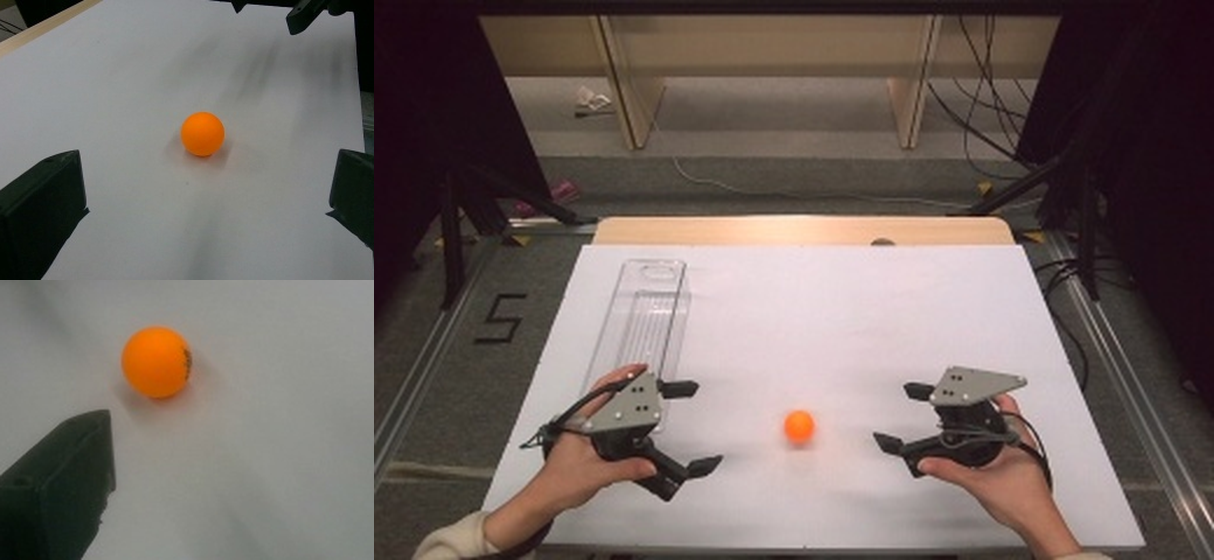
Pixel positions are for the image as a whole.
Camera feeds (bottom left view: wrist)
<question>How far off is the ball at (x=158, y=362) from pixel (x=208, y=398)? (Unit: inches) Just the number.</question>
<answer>1.7</answer>
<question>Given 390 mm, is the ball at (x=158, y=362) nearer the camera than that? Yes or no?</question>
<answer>yes</answer>
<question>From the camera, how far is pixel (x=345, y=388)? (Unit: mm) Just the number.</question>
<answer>223</answer>
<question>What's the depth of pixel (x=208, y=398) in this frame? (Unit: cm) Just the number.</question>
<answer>22.9</answer>
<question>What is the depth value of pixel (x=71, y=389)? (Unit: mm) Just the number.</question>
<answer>243</answer>
